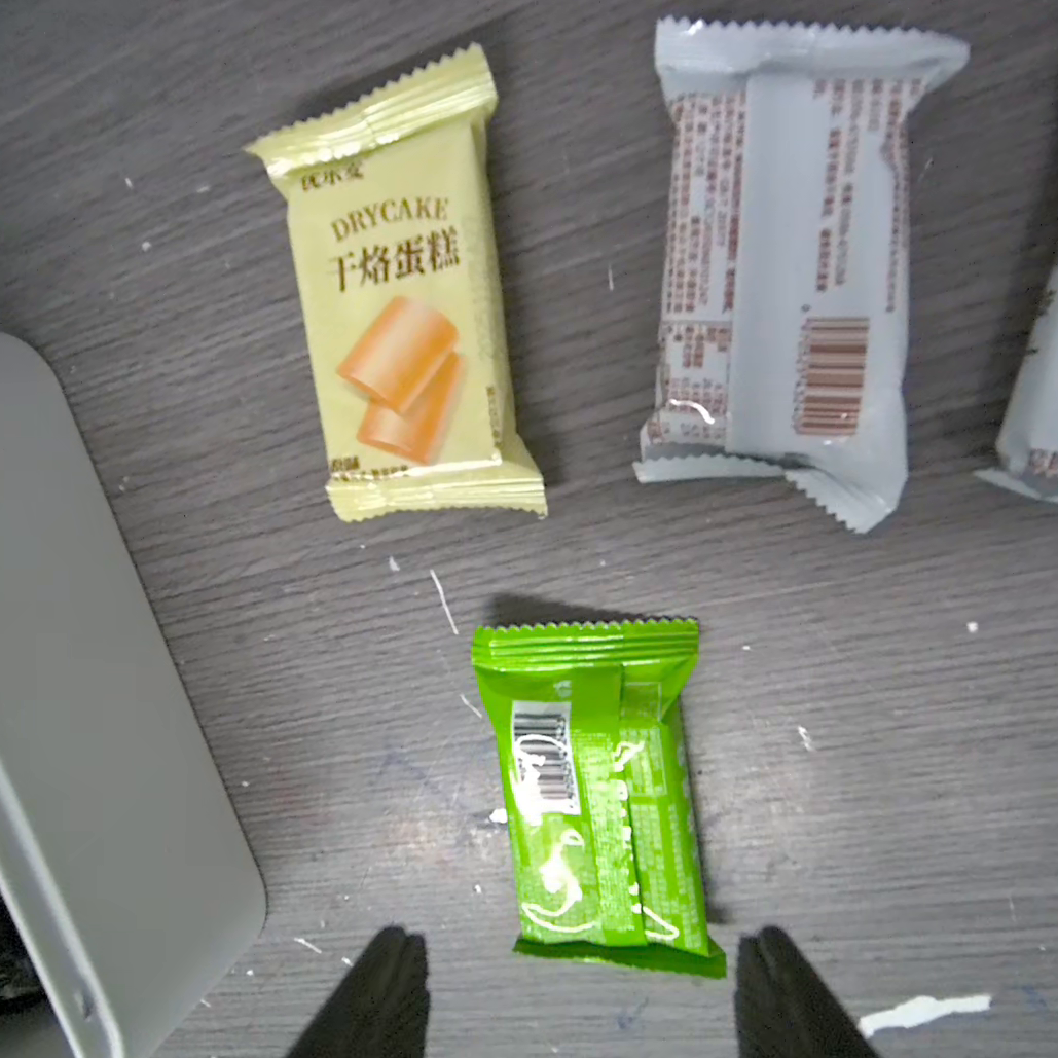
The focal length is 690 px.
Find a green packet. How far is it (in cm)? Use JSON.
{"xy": [578, 686], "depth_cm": 16.4}
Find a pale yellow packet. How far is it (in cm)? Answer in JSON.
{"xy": [378, 172], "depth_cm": 14.6}
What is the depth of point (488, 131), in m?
0.15
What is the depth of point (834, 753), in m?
0.16
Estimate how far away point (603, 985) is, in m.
0.19
